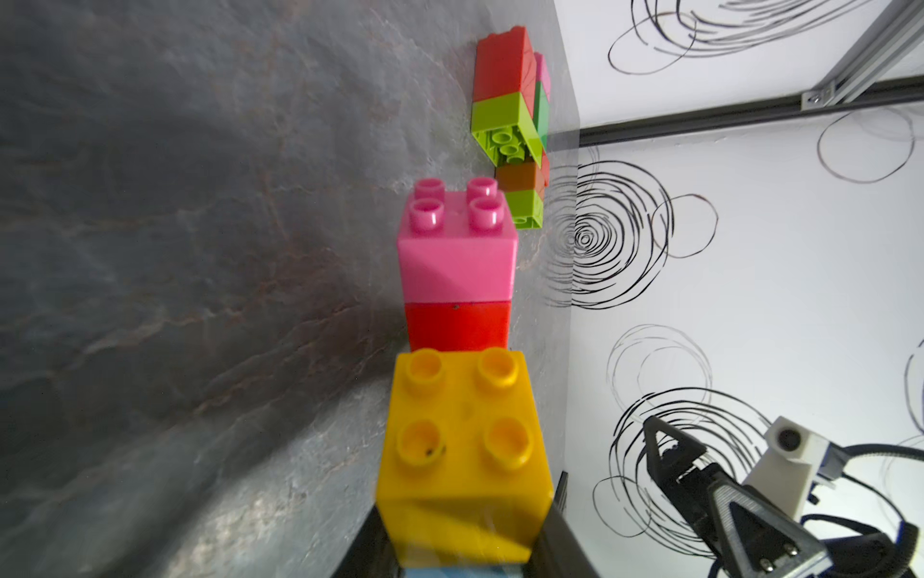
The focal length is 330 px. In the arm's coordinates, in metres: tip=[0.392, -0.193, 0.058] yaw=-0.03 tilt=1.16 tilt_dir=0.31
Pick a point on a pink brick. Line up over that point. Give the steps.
Pink brick: pixel (457, 256)
Where the gripper would land: (334, 433)
Error right in the image ≈ 0.004 m
Error up in the image ≈ 0.059 m
Image right, in the arm's axes = (cos(yaw), sin(yaw)) = (cos(-0.03), sin(-0.03)) = (1.000, -0.030)
Image up, in the arm's axes = (-sin(yaw), cos(yaw)) = (0.030, 1.000)
Move = error right × image right + error up × image up = 0.004 × (1.000, -0.030) + 0.059 × (0.030, 1.000) = (0.006, 0.059) m
New position = tip + move = (0.392, -0.193) + (0.006, 0.059) = (0.398, -0.134) m
Length of the move = √(0.006² + 0.059²) = 0.059 m
Lined up before moving (within 0.02 m)? 0.059 ≥ 0.02, so no
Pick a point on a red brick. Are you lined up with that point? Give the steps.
Red brick: pixel (457, 325)
Where the gripper would land: (334, 433)
Error right in the image ≈ 0.012 m
Error up in the image ≈ 0.038 m
Image right, in the arm's axes = (cos(yaw), sin(yaw)) = (cos(-0.03), sin(-0.03)) = (1.000, -0.030)
Image up, in the arm's axes = (-sin(yaw), cos(yaw)) = (0.030, 1.000)
Move = error right × image right + error up × image up = 0.012 × (1.000, -0.030) + 0.038 × (0.030, 1.000) = (0.013, 0.038) m
New position = tip + move = (0.392, -0.193) + (0.013, 0.038) = (0.405, -0.155) m
Length of the move = √(0.013² + 0.038²) = 0.040 m
Lined up (within 0.02 m)? 0.040 ≥ 0.02, so no
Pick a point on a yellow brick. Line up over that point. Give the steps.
Yellow brick: pixel (463, 450)
Where the gripper would land: (334, 433)
Error right in the image ≈ -0.022 m (measured in the arm's xy plane; from this camera angle, the point appears right of the landing spot)
Error up in the image ≈ 0.023 m (measured in the arm's xy plane; from this camera angle, the point appears below the landing spot)
Image right, in the arm's axes = (cos(yaw), sin(yaw)) = (cos(-0.03), sin(-0.03)) = (1.000, -0.030)
Image up, in the arm's axes = (-sin(yaw), cos(yaw)) = (0.030, 1.000)
Move = error right × image right + error up × image up = -0.022 × (1.000, -0.030) + 0.023 × (0.030, 1.000) = (-0.021, 0.024) m
New position = tip + move = (0.392, -0.193) + (-0.021, 0.024) = (0.371, -0.169) m
Length of the move = √((-0.021)² + 0.024²) = 0.032 m
Lined up before moving (within 0.02 m)? 0.032 ≥ 0.02, so no
